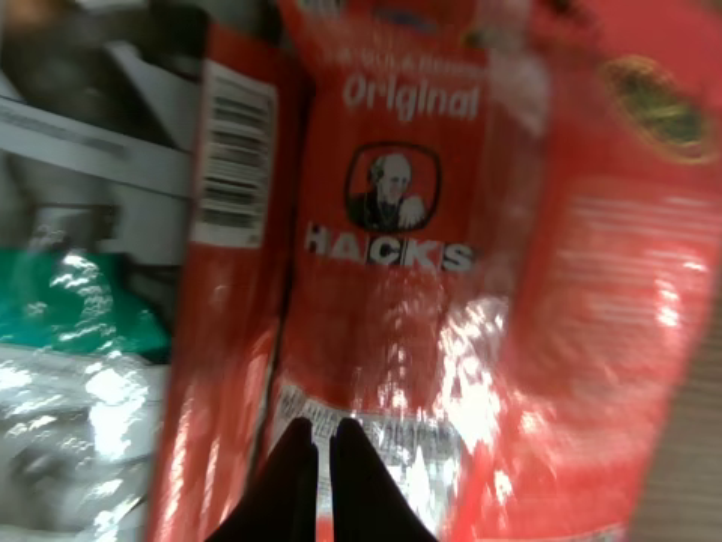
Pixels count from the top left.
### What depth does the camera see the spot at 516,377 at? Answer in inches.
4.1 in from the camera.

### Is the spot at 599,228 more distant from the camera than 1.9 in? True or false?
true

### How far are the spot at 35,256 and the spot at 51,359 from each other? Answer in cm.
Around 2.2 cm, point to point.

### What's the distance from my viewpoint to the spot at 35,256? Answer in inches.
3.5 in, roughly.

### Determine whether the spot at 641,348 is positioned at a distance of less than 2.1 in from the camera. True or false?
false

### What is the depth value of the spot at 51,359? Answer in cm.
That's 9.6 cm.

